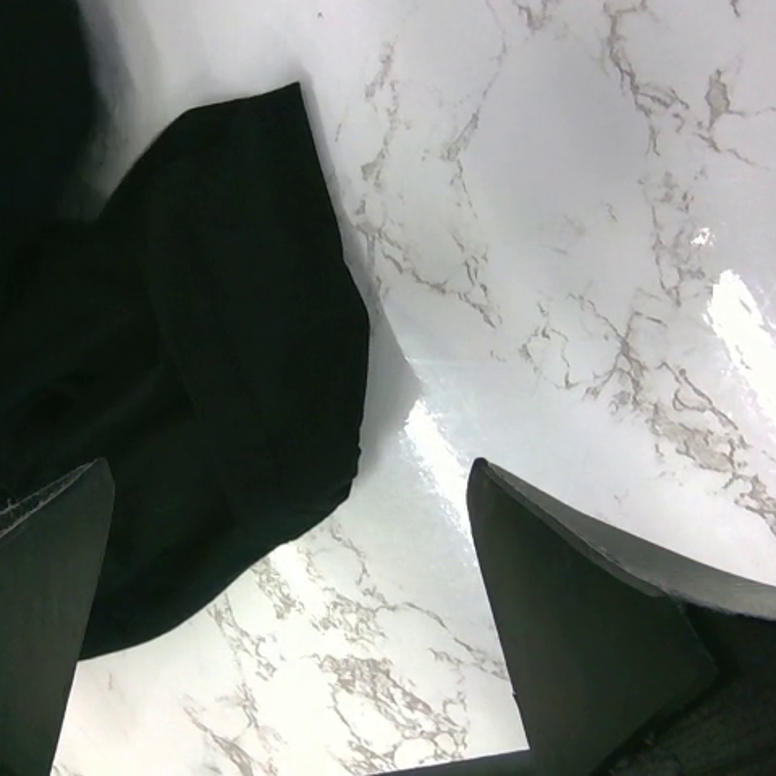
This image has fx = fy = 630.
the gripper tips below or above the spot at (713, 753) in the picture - above
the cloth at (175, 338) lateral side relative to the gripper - left
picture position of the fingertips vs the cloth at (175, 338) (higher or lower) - lower
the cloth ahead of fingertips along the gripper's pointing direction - 8.3 centimeters
